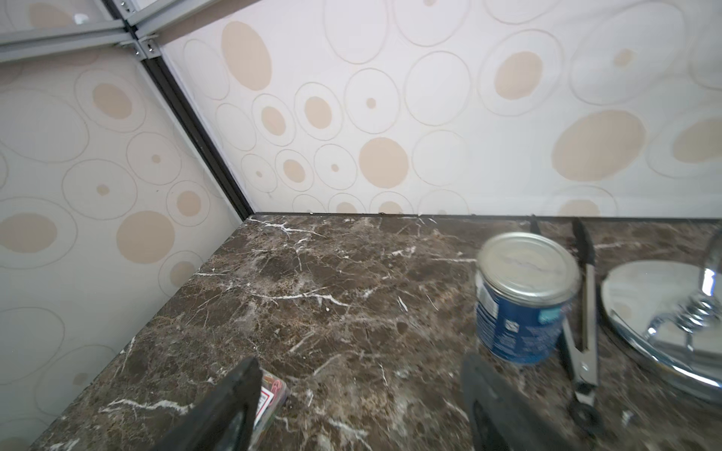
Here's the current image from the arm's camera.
Would the blue-labelled tin can at pixel (x=524, y=301) get closer to the centre if the camera's view shifted right?
Answer:
yes
The blue-labelled tin can at pixel (x=524, y=301) gets reached by a sideways scan starting at the image centre if the scan goes which way, right or left?
Answer:
right
